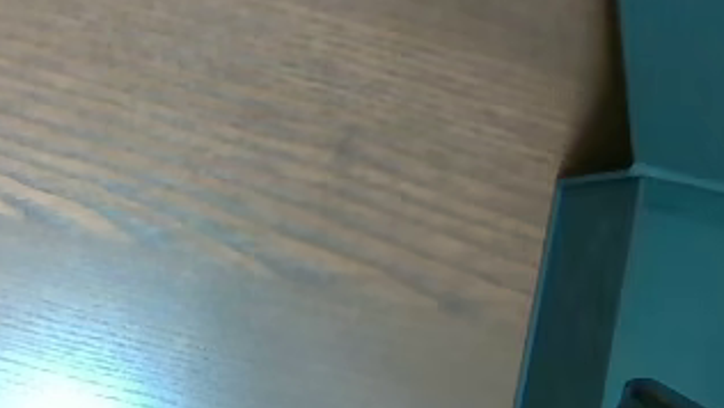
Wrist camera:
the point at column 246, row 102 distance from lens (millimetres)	386
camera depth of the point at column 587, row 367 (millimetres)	342
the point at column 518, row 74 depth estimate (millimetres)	408
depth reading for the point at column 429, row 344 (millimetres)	398
